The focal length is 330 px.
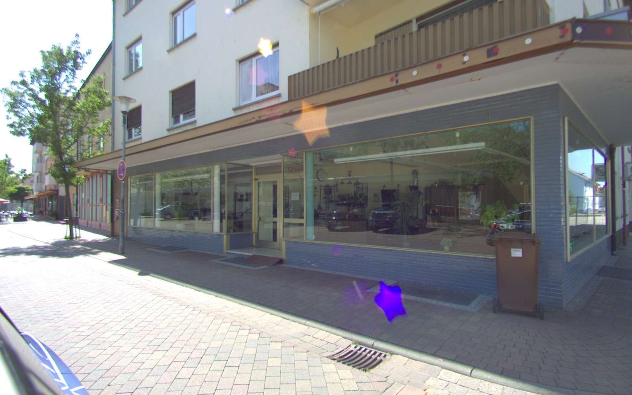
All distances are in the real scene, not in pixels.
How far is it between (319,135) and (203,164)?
15.6ft

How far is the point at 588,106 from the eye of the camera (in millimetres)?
5911

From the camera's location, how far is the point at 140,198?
14.5m

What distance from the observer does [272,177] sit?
995cm

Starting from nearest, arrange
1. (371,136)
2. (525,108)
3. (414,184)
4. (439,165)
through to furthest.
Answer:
(525,108), (371,136), (439,165), (414,184)

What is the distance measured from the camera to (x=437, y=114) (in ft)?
18.6

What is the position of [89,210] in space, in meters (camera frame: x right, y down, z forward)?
(-15.01, 0.95, 22.19)

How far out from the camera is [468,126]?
5.46 metres

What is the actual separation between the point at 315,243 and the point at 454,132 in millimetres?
3633

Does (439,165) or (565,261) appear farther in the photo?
(439,165)

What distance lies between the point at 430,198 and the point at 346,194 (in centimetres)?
328

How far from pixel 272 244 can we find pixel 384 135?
506 cm

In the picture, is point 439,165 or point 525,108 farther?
point 439,165

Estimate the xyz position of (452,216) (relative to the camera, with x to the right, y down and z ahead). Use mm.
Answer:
(4608, 647, 10686)

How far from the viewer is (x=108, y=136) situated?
18.6m

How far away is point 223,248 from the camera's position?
32.0 feet

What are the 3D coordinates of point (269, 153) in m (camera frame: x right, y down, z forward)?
(-1.07, -1.07, 8.48)

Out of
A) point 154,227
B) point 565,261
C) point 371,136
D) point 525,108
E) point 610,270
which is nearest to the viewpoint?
point 565,261

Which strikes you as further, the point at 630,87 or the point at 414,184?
the point at 414,184

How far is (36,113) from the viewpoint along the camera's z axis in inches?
566

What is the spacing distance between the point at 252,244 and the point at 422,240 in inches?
204

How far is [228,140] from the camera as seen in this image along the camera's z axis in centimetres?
883

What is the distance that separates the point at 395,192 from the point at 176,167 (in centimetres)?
747
